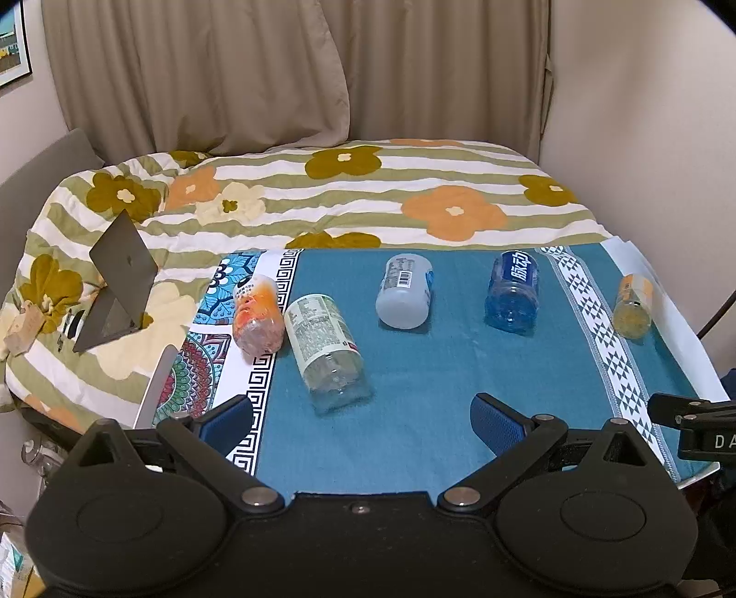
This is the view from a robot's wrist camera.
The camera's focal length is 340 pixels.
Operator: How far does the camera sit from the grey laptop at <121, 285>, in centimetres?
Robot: 61.3 centimetres.
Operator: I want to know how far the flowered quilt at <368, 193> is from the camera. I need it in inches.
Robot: 37.8 inches.
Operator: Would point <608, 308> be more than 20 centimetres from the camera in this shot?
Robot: Yes.
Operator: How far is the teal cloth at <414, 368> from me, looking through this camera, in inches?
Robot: 14.3 inches.
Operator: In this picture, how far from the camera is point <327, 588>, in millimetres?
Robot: 39 millimetres.
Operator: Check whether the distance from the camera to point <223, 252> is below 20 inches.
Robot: No.
